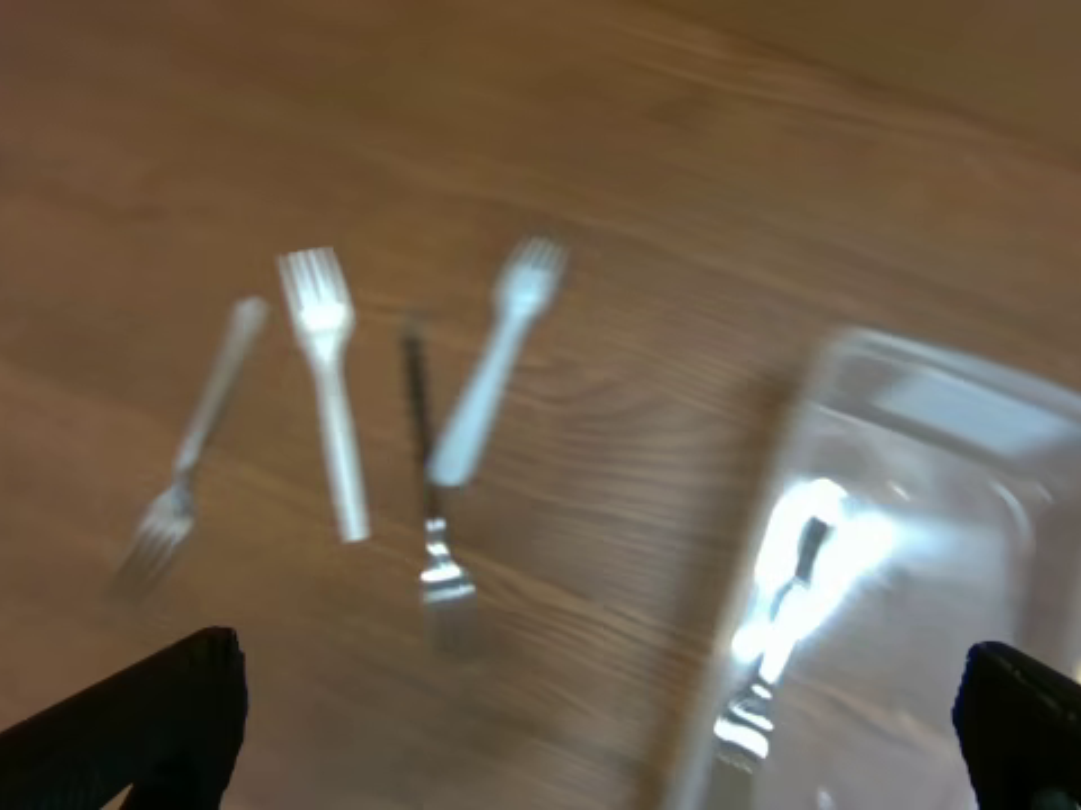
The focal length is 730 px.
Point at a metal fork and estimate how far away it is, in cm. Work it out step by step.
Pixel: (165, 525)
Edge pixels: (132, 598), (263, 304)
Apparent size = √((263 - 132)² + (598 - 304)²) = 322 px
Actual size ≈ 17.9 cm
Distance from the camera = focal length · actual size / apparent size = 730 · 17.9 / 322 = 40.6 cm
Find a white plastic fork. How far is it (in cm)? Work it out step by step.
Pixel: (316, 289)
Edge pixels: (307, 251), (367, 510)
Apparent size = √((367 - 307)² + (510 - 251)²) = 266 px
Actual size ≈ 16.2 cm
Distance from the camera = focal length · actual size / apparent size = 730 · 16.2 / 266 = 44.5 cm
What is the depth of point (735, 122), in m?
0.473
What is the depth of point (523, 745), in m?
0.388
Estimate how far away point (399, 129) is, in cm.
46.3
